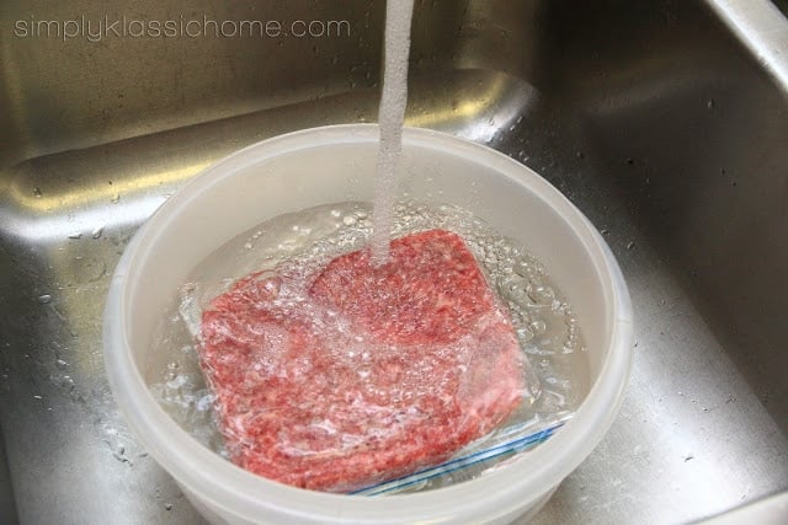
I'd like to know the width of the plastic wrap over meat located at (360, 365). Use metres. Number only. 0.155
Depth estimate for the plastic wrap over meat located at (360, 365), please. Use metres. Number only. 0.693
